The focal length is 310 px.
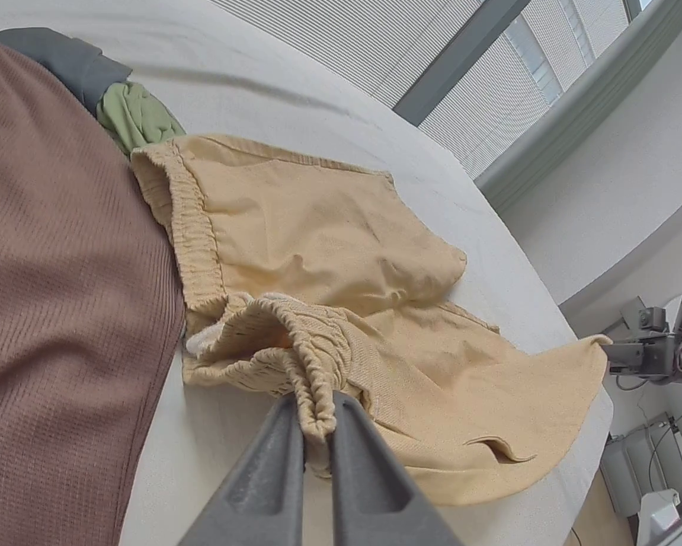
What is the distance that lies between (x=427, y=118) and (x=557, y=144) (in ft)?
3.192

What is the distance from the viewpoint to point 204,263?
0.185m

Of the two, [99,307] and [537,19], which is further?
[537,19]

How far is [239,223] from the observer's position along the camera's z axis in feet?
0.704

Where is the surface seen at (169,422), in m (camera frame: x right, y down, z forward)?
(-0.093, 0.086, 0.148)

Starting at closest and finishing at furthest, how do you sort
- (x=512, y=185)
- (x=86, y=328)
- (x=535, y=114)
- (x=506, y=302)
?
(x=86, y=328), (x=506, y=302), (x=535, y=114), (x=512, y=185)

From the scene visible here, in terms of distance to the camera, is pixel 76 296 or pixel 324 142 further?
pixel 324 142

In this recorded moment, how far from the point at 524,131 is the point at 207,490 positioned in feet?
7.199

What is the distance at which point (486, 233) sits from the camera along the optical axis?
89.0 centimetres

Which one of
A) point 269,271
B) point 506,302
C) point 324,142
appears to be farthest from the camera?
point 506,302

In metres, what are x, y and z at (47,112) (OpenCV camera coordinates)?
(-0.199, -0.104, 0.134)

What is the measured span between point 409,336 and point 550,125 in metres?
1.887

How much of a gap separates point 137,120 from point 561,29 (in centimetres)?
201.2

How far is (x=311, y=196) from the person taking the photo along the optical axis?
339mm

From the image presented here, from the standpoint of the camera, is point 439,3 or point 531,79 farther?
point 531,79

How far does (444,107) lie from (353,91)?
2.062 ft

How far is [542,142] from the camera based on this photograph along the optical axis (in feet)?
5.199

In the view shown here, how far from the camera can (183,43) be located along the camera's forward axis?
0.395 metres

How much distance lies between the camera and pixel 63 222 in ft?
0.399

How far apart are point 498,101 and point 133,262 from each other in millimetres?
1879

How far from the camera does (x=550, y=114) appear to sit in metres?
1.475

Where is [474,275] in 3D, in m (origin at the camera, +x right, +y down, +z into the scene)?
(0.265, 0.008, 0.589)

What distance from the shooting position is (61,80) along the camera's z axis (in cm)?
14.9
